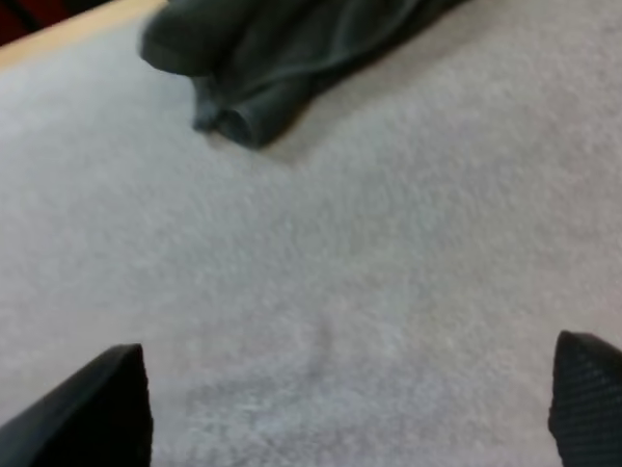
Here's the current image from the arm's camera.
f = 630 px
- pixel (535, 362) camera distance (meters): 0.30
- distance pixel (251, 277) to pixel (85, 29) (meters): 0.47
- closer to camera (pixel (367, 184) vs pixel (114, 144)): pixel (367, 184)
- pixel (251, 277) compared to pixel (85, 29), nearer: pixel (251, 277)
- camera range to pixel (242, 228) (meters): 0.44
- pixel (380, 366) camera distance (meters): 0.33
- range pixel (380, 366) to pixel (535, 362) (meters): 0.08
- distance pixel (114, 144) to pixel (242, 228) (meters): 0.20
